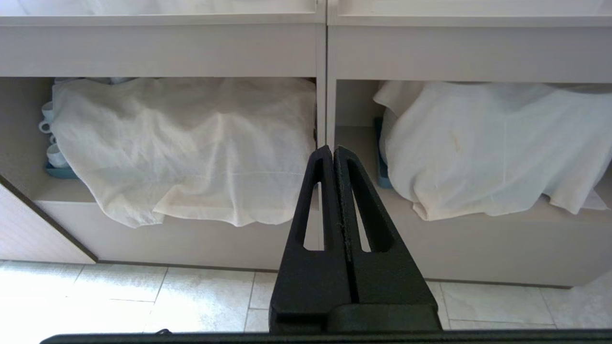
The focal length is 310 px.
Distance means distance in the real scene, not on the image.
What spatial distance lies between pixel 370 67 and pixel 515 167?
45.9cm

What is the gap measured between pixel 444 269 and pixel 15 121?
1.288m

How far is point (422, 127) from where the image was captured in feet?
2.241

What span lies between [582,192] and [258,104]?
79.5 cm

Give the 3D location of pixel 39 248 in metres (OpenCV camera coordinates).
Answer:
(-0.898, 0.258, 1.060)

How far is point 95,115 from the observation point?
2.663 ft

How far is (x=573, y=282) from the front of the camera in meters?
1.002

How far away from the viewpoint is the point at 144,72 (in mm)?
531

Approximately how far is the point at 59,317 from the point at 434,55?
134.8 cm

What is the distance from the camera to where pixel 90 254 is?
1088 mm

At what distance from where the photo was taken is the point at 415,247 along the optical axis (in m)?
0.896

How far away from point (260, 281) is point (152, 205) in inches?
18.05

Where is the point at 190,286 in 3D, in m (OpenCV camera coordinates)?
(-0.400, 0.397, 1.090)

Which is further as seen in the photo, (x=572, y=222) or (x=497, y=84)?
(x=572, y=222)

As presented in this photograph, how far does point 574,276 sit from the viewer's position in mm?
972

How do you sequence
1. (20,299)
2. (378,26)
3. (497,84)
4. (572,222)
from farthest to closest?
(20,299), (572,222), (497,84), (378,26)

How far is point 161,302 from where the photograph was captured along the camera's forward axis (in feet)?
3.488

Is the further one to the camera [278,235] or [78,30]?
[278,235]

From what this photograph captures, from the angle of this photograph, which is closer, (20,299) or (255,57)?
(255,57)

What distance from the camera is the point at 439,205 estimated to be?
2.504 feet

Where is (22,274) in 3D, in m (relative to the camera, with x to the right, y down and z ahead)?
(-1.026, 0.372, 1.141)

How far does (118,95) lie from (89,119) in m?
0.096

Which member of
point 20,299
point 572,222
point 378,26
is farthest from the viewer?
point 20,299
